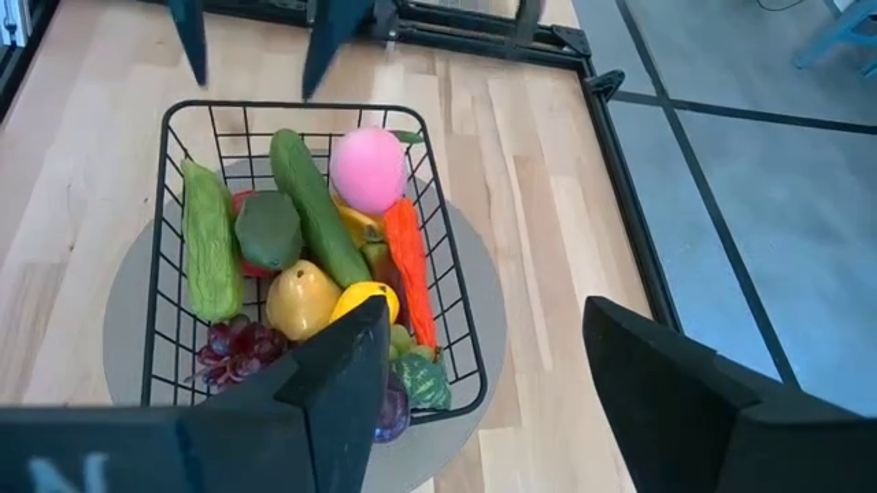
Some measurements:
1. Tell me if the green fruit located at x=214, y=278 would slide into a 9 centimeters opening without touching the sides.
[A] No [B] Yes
[B]
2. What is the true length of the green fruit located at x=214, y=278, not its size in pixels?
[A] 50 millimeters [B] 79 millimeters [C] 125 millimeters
[C]
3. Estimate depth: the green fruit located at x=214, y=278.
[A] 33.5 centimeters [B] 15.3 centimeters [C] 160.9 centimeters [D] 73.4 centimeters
[A]
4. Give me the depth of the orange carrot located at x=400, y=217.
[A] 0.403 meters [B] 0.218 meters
[A]
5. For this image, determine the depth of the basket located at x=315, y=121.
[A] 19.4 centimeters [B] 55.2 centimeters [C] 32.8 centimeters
[B]
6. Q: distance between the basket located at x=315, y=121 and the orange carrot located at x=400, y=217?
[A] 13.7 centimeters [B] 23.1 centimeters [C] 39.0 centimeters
[B]
